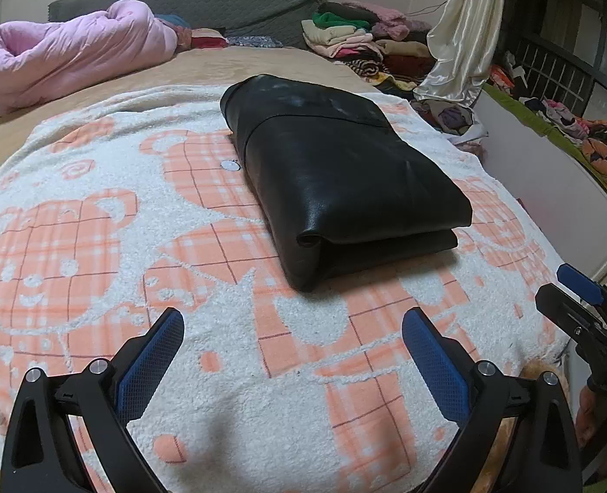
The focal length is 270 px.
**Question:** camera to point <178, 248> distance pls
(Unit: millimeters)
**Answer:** 229 mm

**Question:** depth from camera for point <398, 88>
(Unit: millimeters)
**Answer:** 1489 mm

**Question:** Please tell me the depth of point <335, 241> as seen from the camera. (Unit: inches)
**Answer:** 7 in

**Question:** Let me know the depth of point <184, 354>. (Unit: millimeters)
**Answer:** 166 mm

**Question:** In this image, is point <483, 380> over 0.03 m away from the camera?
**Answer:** yes

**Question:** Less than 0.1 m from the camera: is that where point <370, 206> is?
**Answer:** no

